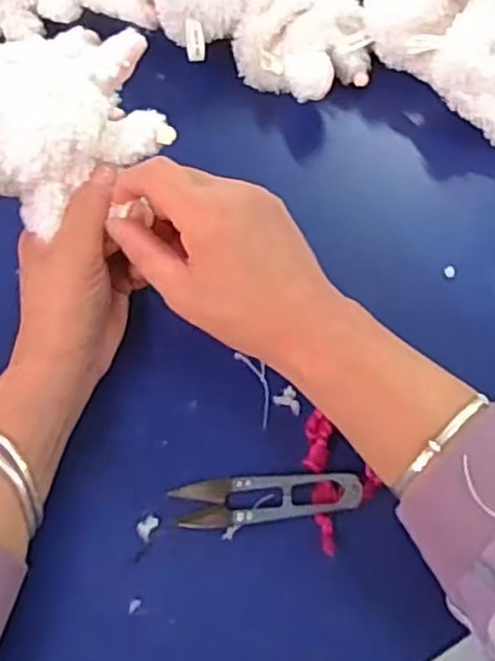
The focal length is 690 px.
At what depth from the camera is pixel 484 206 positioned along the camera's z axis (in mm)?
466

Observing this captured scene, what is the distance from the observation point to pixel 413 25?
0.462m

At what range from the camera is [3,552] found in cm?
38.0

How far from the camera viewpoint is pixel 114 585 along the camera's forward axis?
0.403 m

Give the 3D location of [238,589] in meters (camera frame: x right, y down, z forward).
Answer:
(-0.004, 0.124, 0.399)

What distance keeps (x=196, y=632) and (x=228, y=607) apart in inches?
0.77

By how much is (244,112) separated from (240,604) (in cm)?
31.8

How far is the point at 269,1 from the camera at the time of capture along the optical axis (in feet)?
1.575

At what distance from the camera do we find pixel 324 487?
411mm

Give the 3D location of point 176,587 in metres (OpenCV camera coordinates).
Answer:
(-0.036, 0.125, 0.402)

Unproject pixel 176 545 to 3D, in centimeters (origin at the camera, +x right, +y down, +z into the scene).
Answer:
(-3.7, 10.7, 40.9)

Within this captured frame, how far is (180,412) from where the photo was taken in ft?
1.406

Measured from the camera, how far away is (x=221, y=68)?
51.0cm

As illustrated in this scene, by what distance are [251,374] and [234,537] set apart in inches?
3.43

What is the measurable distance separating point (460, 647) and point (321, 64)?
35.1 centimetres

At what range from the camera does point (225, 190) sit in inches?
13.97
